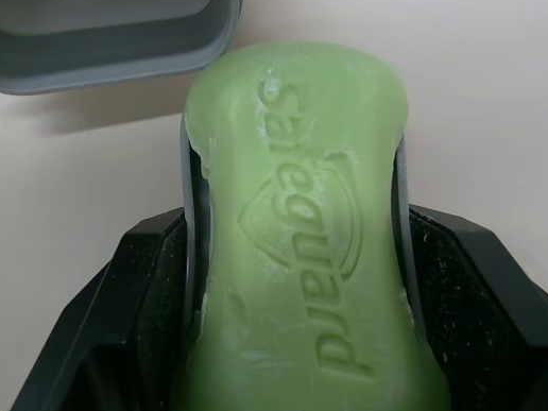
In this picture, how far from the camera is the spot at column 399, row 124? (Unit: cm) Return JSON. -> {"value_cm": 8.8}
Estimate the camera's range to the spot at column 138, row 55. (Unit: cm) Return JSON. -> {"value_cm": 9.2}
Estimate, in the real 3D scene, the distance from the spot at column 60, row 80 to the spot at column 23, row 406. (Unit: cm) Return JSON. -> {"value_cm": 6.5}
